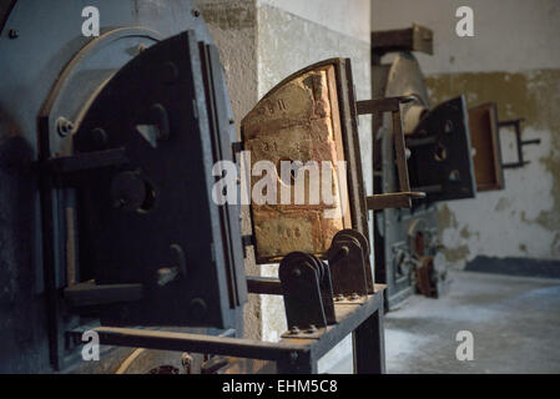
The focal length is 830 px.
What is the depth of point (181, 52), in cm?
188.1
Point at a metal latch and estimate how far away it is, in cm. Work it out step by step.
Location: (399, 153)
Edges: (387, 99), (398, 207)
Size in pixels = √((398 − 387)² + (207 − 99)²) = 109 px
Physical size ≈ 32.0 cm
Distance from the camera = focal length × physical size / size in pixels = 830 × 32.0 / 109 = 243.7 cm
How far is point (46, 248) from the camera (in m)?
2.006
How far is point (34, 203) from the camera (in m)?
1.988
